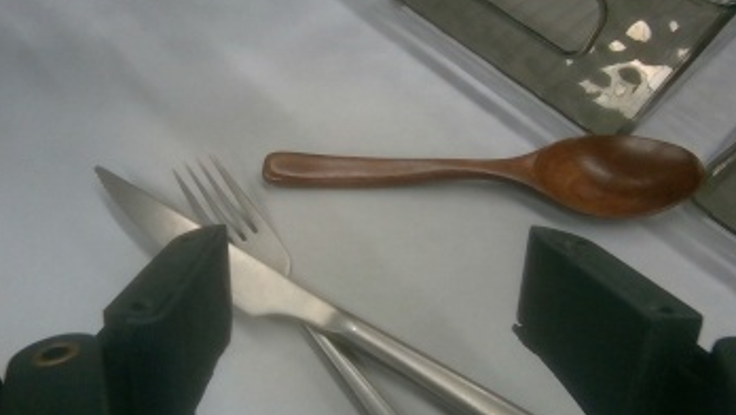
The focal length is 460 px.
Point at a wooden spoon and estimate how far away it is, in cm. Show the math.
Location: (616, 176)
Endpoints: (265, 176), (703, 176)
Span in pixels = 703 - 265 = 438 px
Physical span ~ 18.0 cm
Depth = focal length * physical span / span in pixels = 460 * 18.0 / 438 = 18.9 cm
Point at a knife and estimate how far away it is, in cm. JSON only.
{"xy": [267, 295], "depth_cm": 17.6}
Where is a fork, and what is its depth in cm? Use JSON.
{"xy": [250, 233], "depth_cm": 19.9}
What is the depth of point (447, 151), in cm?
21.6
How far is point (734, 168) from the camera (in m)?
0.174
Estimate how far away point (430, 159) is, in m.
0.203
